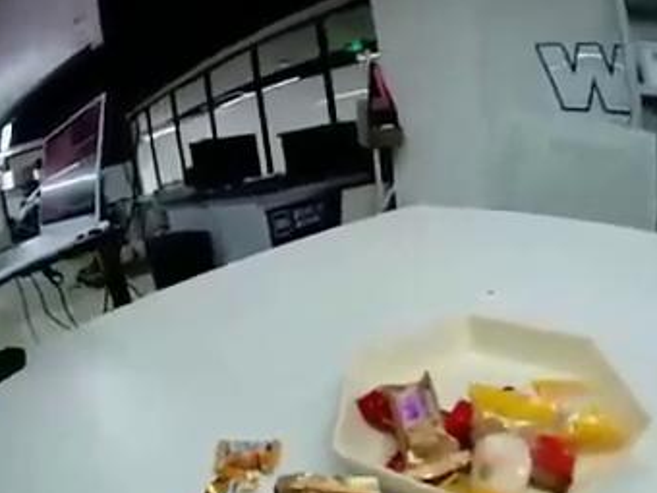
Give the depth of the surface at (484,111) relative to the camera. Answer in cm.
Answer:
230.1
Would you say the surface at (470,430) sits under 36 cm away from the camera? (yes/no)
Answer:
yes
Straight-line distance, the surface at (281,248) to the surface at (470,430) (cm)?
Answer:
65.2
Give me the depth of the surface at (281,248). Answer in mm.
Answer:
816
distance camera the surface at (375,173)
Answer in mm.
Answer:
2753
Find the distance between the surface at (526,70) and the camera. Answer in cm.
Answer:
215.8
